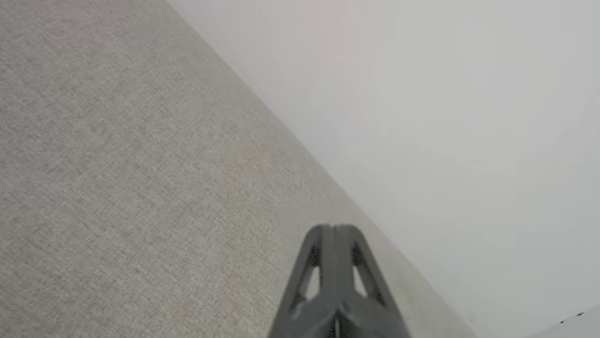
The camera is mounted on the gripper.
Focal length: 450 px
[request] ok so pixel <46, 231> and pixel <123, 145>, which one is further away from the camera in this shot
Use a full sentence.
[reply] Of pixel <46, 231> and pixel <123, 145>, the one sitting further away is pixel <123, 145>.
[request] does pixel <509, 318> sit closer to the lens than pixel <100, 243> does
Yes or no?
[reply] no
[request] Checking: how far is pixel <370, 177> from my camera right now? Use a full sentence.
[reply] The distance between the lens and pixel <370, 177> is 71.1 centimetres.
